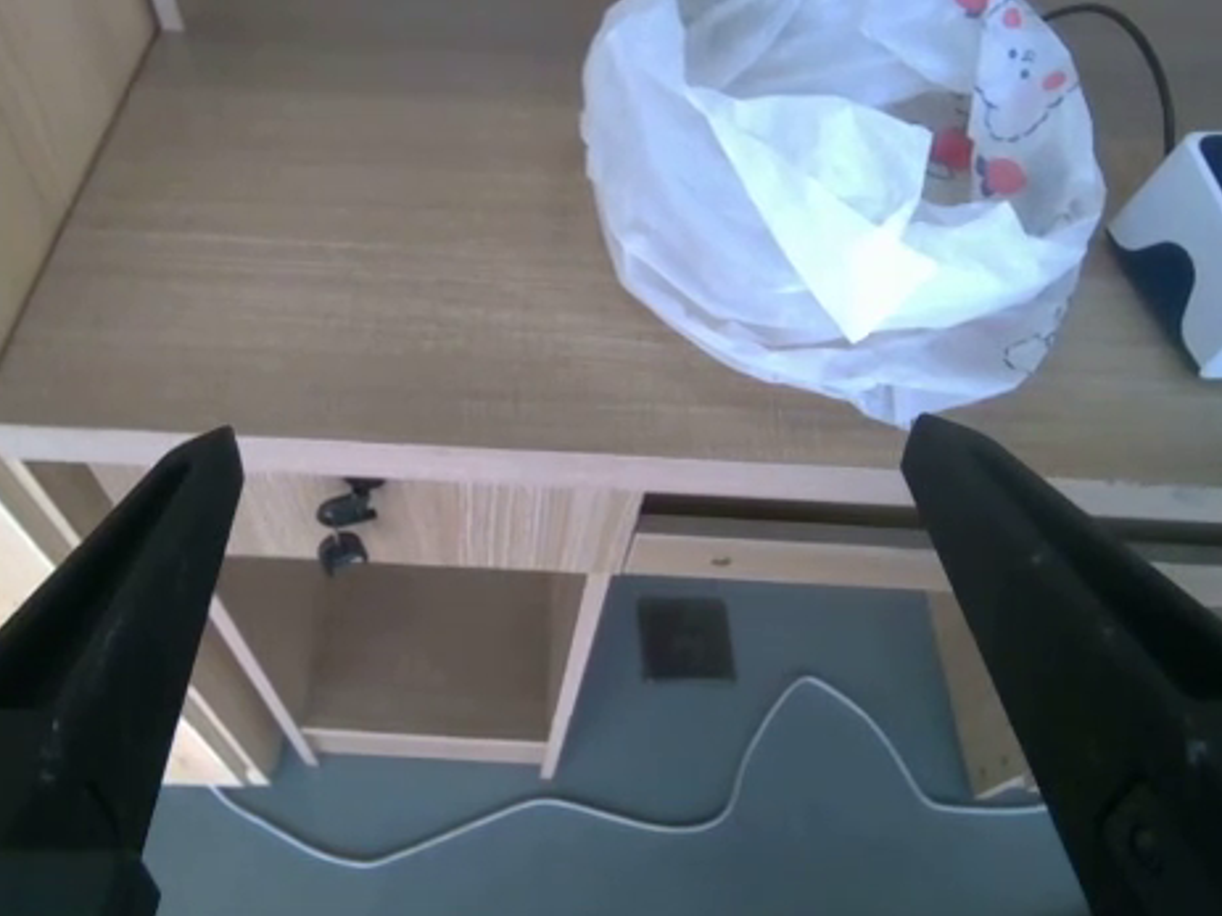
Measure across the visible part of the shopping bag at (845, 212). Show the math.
Real size ≈ 24.1 cm
Opposite edges: (600, 212), (1101, 212)
Apparent size = 1101 - 600 = 501 px
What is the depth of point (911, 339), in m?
0.380
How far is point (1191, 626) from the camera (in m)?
0.085
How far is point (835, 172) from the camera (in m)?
0.345
